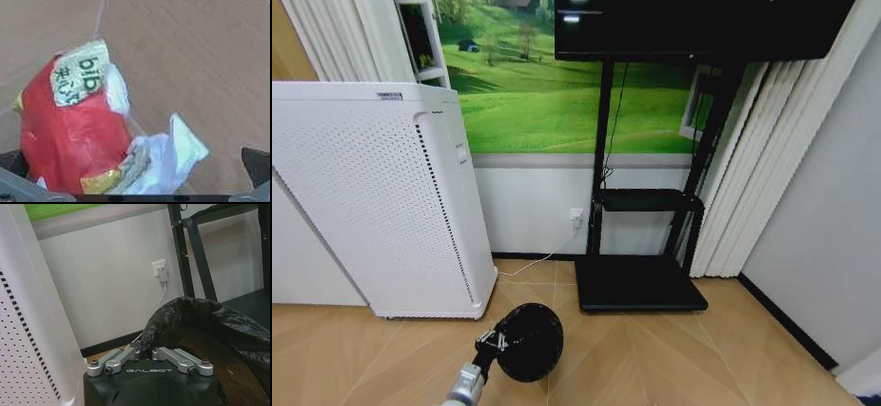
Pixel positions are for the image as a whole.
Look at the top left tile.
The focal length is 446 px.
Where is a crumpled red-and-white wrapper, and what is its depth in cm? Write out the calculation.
Position in the image: (83, 124)
Edge pixels: (20, 140), (129, 103)
Size in pixels = sqrt((129 - 20)^2 + (140 - 103)^2) = 115 px
Physical size ≈ 4.5 cm
Distance from the camera = focal length * physical size / size in pixels = 446 * 4.5 / 115 = 17.5 cm
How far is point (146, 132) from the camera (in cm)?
23.8
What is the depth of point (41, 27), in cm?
26.9
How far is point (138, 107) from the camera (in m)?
0.244
